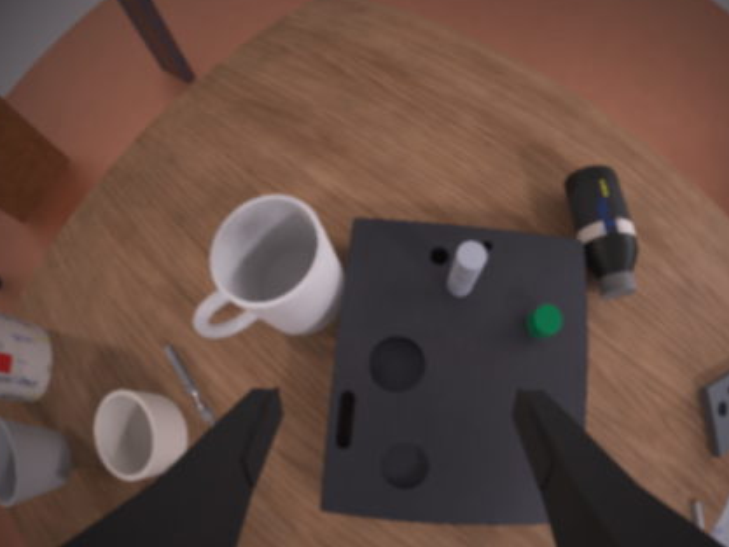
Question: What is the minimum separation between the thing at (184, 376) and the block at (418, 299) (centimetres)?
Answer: 8.7

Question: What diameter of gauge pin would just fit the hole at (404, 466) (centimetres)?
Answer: 3.0

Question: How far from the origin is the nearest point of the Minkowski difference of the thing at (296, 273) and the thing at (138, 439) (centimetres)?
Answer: 7.1

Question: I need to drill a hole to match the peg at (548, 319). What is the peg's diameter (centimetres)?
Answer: 1.9

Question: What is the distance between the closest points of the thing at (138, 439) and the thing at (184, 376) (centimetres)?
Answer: 1.8

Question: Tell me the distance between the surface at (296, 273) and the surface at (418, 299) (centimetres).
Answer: 10.4

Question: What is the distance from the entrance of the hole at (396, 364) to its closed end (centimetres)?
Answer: 2.0

